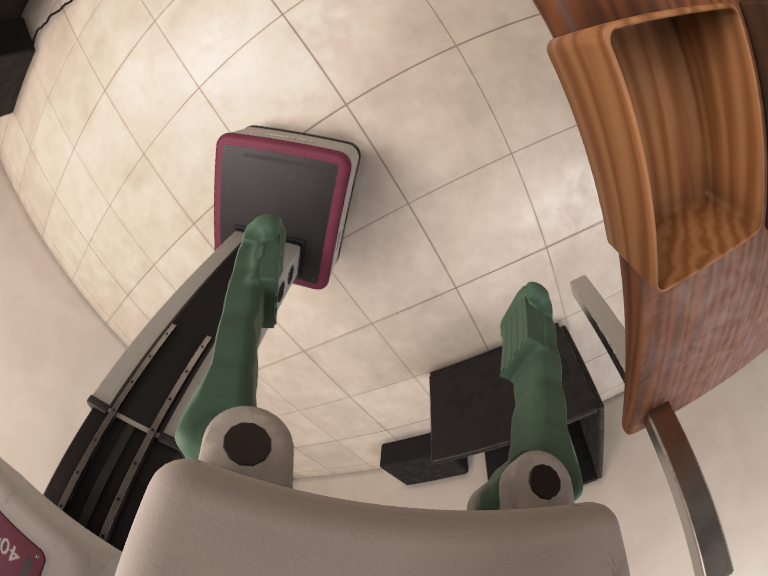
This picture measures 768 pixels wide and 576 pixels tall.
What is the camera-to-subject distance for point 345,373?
151.7 centimetres

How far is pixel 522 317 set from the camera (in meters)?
0.116

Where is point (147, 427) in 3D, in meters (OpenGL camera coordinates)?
(-0.343, -0.202, -0.343)

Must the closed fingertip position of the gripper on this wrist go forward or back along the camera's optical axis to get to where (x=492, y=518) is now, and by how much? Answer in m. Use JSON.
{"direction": "back", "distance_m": 0.096}

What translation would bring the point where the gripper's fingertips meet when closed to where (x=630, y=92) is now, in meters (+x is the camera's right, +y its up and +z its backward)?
(0.179, 0.143, -0.023)

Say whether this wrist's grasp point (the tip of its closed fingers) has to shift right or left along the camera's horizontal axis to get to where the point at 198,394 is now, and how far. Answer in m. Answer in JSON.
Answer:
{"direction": "left", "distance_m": 0.048}

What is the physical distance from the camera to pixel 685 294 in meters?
0.254

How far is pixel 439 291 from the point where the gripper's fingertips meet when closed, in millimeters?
1095

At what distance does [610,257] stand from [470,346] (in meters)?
0.720

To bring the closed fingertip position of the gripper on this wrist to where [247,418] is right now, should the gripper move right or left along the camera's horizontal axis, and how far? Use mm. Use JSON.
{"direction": "left", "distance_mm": 35}

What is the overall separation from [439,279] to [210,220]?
91.8 cm

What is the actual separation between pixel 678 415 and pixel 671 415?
154.9 cm

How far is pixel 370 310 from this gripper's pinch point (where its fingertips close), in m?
1.156

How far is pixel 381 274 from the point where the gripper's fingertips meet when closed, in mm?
1053

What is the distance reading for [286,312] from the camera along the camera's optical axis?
132.7 centimetres

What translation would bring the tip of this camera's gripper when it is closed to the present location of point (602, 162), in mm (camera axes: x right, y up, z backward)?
(144, 82, -38)

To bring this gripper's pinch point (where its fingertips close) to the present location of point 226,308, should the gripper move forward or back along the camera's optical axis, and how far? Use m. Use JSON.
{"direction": "back", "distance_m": 0.054}

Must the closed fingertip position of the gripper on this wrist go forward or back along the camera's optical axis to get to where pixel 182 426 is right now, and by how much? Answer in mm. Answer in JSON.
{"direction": "back", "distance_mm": 85}

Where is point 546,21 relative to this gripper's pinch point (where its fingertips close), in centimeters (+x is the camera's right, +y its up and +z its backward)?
(11.6, 19.9, -2.6)

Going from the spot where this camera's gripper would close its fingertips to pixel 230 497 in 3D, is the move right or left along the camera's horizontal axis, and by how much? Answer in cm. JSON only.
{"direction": "left", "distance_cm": 2.9}
